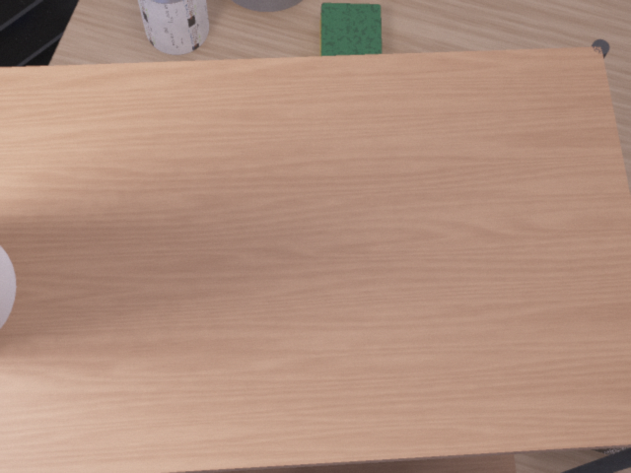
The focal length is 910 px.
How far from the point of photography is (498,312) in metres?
0.396

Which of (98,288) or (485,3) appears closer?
(98,288)

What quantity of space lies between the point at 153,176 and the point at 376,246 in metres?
0.105

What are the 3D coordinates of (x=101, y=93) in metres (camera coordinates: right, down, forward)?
(-0.100, -0.067, 0.425)

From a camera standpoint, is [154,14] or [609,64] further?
[609,64]

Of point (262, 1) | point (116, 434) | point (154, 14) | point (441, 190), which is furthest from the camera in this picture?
point (262, 1)

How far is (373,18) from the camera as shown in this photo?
1048 mm

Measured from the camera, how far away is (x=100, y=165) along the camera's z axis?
0.413 metres

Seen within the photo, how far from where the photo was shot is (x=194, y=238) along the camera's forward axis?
402 millimetres

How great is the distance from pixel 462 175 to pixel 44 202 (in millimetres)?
188

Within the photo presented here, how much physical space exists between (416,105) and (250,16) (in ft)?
2.281

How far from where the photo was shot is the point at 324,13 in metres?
1.048

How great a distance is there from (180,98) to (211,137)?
0.082 ft

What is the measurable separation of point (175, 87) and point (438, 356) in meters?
0.174

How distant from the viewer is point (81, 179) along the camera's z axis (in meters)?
0.410

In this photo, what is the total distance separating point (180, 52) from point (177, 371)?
729 mm

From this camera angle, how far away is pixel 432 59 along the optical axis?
0.438 m

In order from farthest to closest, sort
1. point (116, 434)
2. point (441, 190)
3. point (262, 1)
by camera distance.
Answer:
point (262, 1), point (441, 190), point (116, 434)

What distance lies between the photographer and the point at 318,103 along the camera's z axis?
42.8cm

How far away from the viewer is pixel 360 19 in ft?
3.435

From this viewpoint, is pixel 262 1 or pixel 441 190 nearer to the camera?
pixel 441 190

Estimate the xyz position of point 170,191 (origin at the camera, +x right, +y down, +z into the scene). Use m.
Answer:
(-0.065, -0.020, 0.409)

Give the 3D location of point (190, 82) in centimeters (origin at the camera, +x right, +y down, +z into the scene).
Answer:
(-5.9, -7.3, 42.9)
